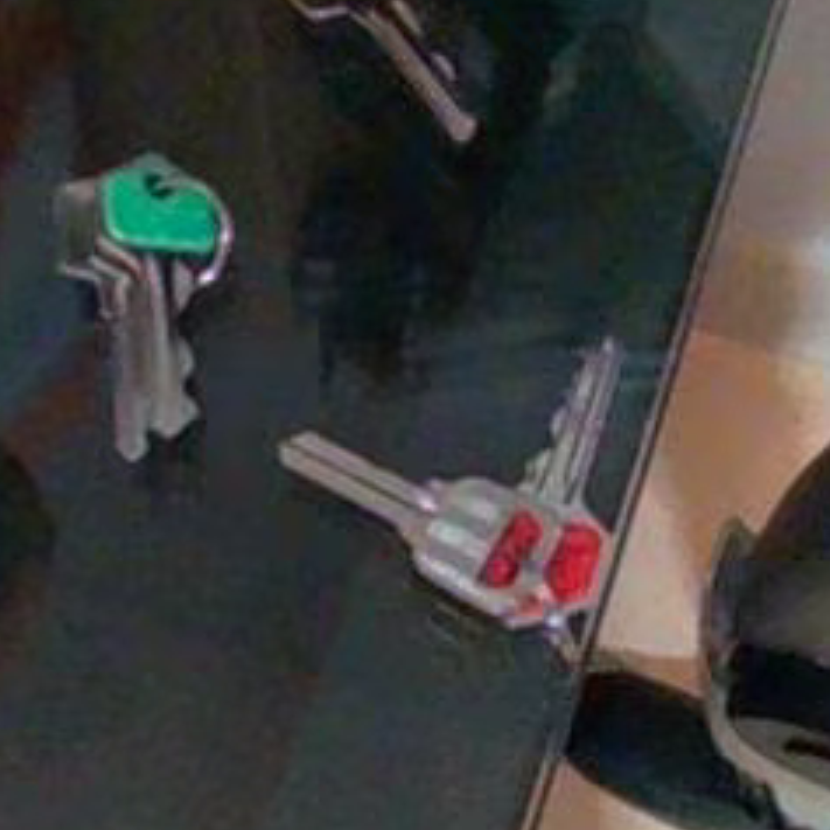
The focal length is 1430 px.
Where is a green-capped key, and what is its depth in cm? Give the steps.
Position in the image: (159, 215)
Edges: (103, 206), (218, 206)
Span in pixels = 218 - 103 = 115 px
Real span ≈ 2.0 cm
Distance = focal length * real span / span in pixels = 1430 * 2.0 / 115 = 24.9 cm
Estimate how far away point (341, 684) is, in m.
0.23
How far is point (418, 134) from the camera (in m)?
0.26
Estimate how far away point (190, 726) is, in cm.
22.4
